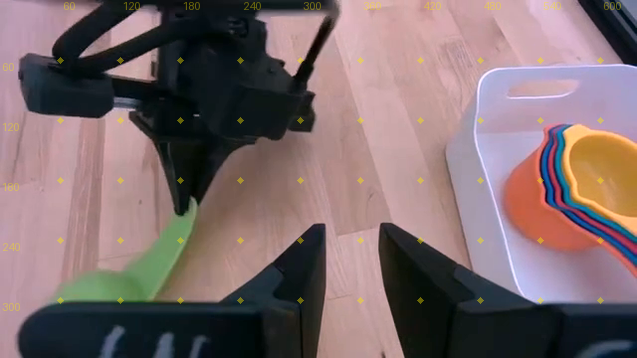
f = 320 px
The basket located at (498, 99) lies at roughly 257 mm from the camera.
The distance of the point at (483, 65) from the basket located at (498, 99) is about 102 mm.
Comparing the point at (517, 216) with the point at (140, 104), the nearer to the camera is the point at (140, 104).
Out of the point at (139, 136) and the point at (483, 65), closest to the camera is the point at (139, 136).
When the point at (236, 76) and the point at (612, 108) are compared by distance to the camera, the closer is the point at (236, 76).
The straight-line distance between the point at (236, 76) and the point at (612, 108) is 292 mm.
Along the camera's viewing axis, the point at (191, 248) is 252 mm out.
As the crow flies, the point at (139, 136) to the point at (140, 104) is 120 mm.
